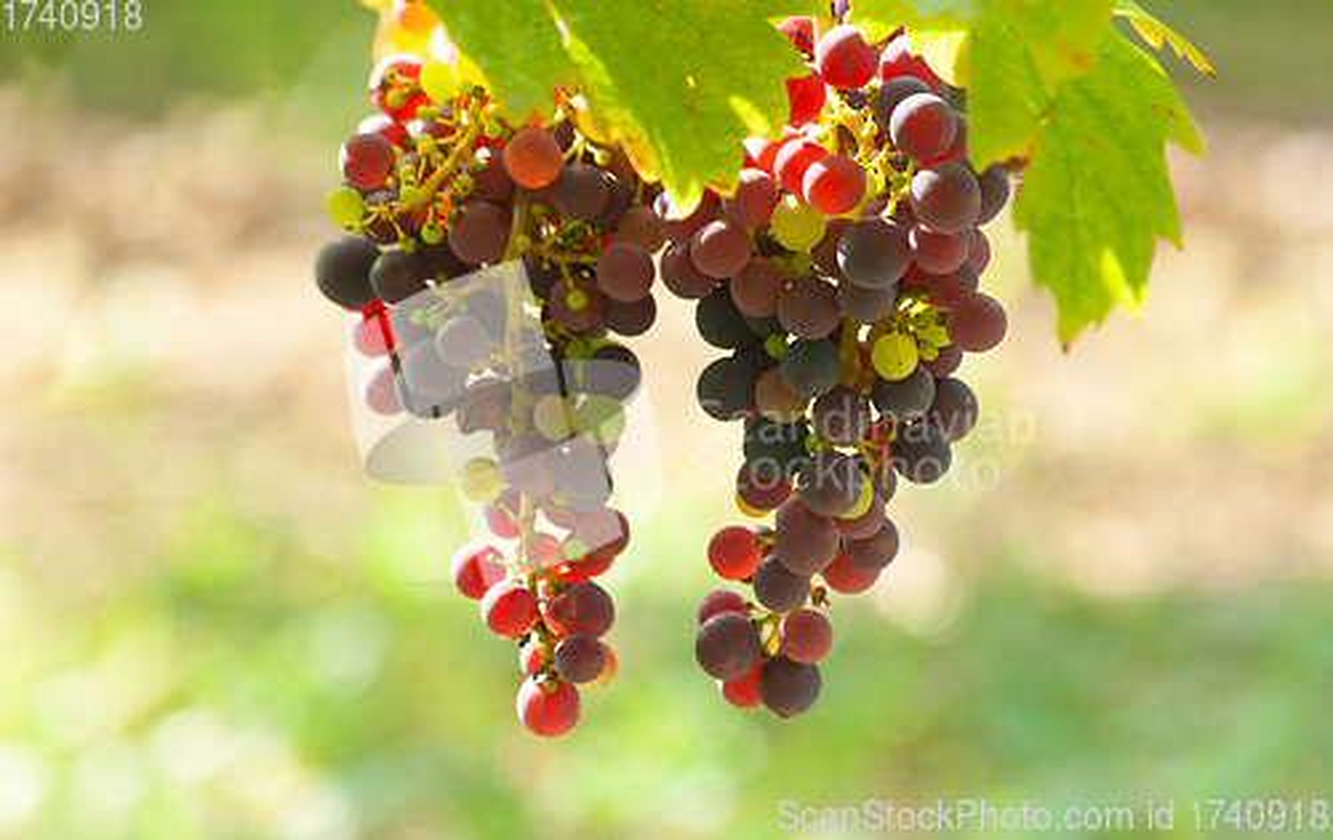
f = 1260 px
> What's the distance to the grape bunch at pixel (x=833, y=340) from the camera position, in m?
0.321
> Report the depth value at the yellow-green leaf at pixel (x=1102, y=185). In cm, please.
28.5
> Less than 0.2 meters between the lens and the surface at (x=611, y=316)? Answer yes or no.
no
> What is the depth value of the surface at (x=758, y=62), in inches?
11.3
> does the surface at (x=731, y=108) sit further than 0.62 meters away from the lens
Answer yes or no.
no
